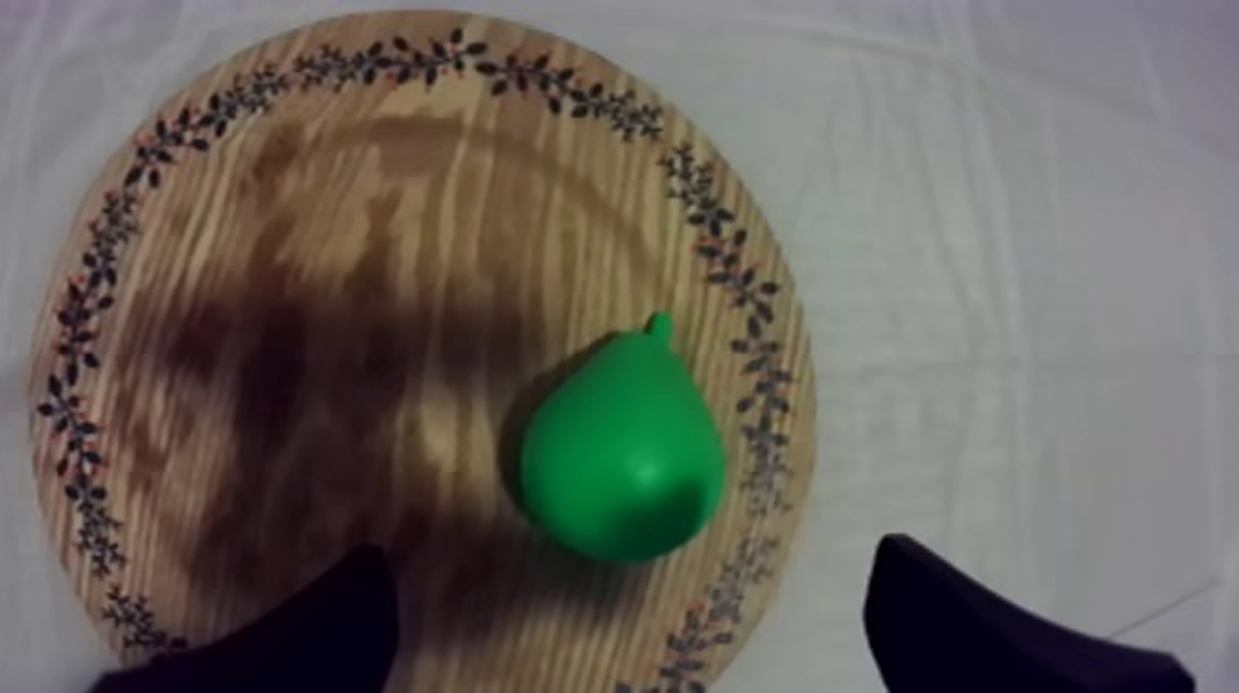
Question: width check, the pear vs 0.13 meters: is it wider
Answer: Nope

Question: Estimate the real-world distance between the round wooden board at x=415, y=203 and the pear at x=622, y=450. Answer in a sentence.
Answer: The actual distance between the round wooden board at x=415, y=203 and the pear at x=622, y=450 is close to 0.137 meters.

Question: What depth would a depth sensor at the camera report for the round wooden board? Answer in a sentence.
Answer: The range from the camera to the round wooden board is 0.286 meters.

